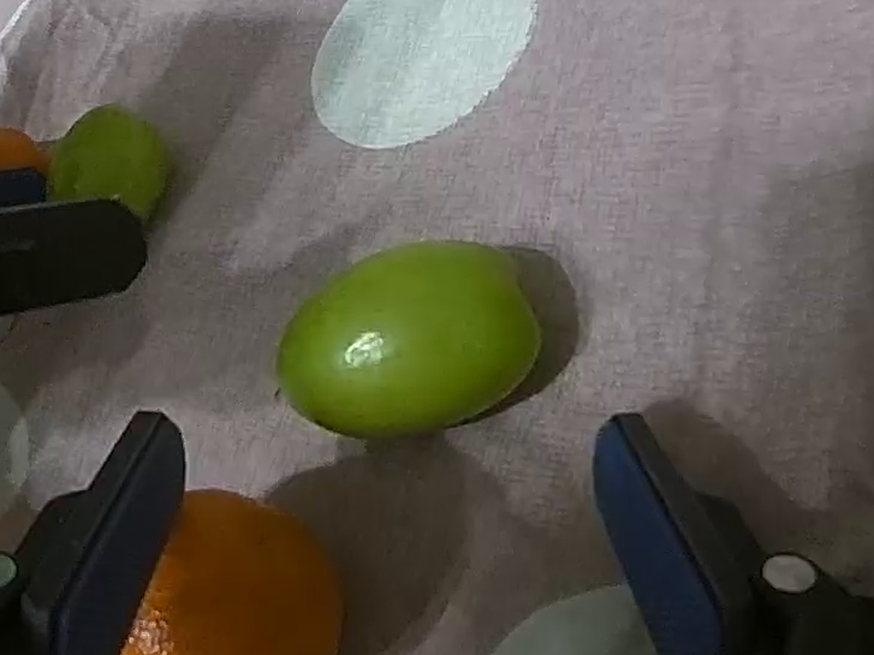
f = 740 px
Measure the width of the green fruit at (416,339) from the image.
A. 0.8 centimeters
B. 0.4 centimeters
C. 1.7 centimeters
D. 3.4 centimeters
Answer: D
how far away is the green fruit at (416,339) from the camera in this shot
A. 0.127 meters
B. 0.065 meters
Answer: A
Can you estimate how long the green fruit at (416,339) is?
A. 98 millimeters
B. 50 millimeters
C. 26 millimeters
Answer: B
